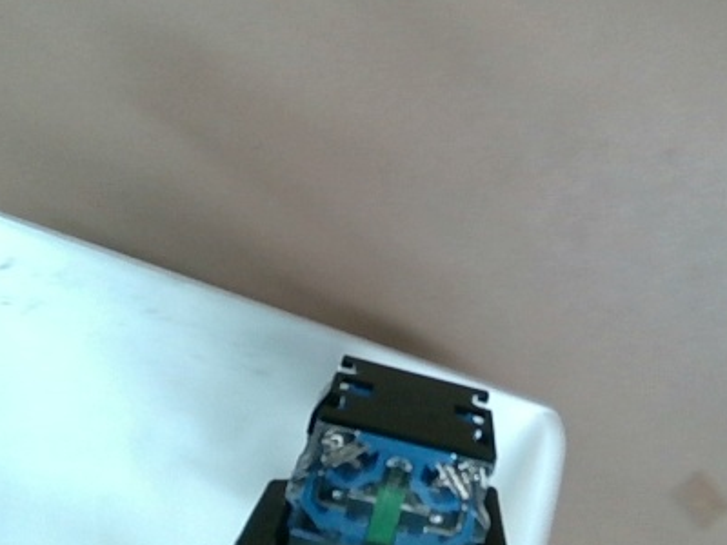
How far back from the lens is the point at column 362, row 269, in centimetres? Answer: Roughly 41.4 cm from the viewpoint.
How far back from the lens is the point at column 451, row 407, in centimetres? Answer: Roughly 15.4 cm from the viewpoint.
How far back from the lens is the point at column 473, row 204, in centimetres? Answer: Roughly 40.0 cm from the viewpoint.
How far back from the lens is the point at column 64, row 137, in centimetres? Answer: Roughly 44.1 cm from the viewpoint.
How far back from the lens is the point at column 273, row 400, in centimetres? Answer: Roughly 31.0 cm from the viewpoint.
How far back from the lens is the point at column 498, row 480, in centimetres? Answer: Roughly 26.5 cm from the viewpoint.
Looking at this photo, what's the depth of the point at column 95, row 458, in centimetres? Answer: I'd estimate 32.6 cm.
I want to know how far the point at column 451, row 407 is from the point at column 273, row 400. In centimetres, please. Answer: I get 16.9 cm.
